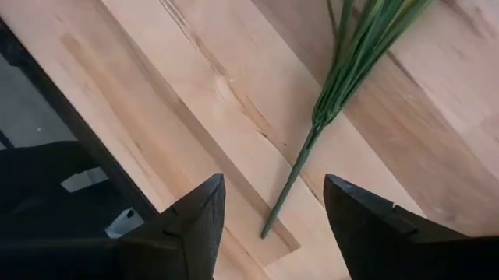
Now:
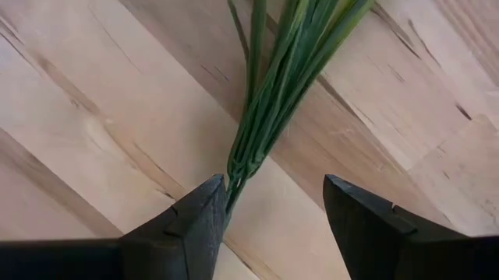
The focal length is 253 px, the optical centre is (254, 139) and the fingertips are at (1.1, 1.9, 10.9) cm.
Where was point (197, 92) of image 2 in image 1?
[294, 62]
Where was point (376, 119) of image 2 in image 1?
[436, 89]
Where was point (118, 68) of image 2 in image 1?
[243, 44]
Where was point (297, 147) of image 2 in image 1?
[365, 106]
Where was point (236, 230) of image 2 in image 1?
[311, 166]
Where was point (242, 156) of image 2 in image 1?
[324, 107]
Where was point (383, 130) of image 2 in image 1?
[441, 98]
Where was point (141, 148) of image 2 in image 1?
[250, 100]
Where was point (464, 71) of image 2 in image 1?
out of view
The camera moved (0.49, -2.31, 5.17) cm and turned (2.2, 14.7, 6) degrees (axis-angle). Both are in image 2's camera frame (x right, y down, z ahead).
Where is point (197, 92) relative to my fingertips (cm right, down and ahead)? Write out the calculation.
Same point in image 1: (294, 62)
Lens distortion: small
Without the rotation = (294, 62) rotated by (-2.2, -14.7, -6) degrees = (221, 72)
Parallax in x = 221 - 197 = 24 px
Pixels from centre = 221 - 254 = -33 px
Depth = (focal length · move right - pixels from centre · move ahead) / parallax = (253 · 0.49 - (-33) · 5.17) / 24 = (123.97 - (-170.61)) / 24 = 294.58 / 24 = 12.3 cm
Right of the camera = (x - centre x) · depth / focal length = (197 - 254) · 12.3 / 253 = -2.8 cm
Down from the camera = (y - centre y) · depth / focal length = (92 - 139) · 12.3 / 253 = -2.3 cm
Offset = (right, down, depth) - fingertips = (-2.8, -2.3, 12.3) - (1.1, 1.9, 10.9) = (-3.9, -4.2, 1.4) cm
Between the fingers? no
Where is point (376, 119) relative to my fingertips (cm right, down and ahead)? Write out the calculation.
Same point in image 1: (436, 89)
Lens distortion: small
Without the rotation = (436, 89) rotated by (-2.2, -14.7, -6) degrees = (346, 92)
Parallax in x = 346 - 376 = -30 px
Pixels from centre = 346 - 254 = 92 px
Depth = (focal length · move right - pixels from centre · move ahead) / parallax = (253 · 0.49 - 92 · 5.17) / (-30) = (123.97 - 475.64) / (-30) = -351.67 / (-30) = 11.7 cm
Right of the camera = (x - centre x) · depth / focal length = (376 - 254) · 11.7 / 253 = 5.6 cm
Down from the camera = (y - centre y) · depth / focal length = (119 - 139) · 11.7 / 253 = -0.9 cm
Offset = (right, down, depth) - fingertips = (5.6, -0.9, 11.7) - (1.1, 1.9, 10.9) = (4.5, -2.8, 0.8) cm
Between the fingers? no
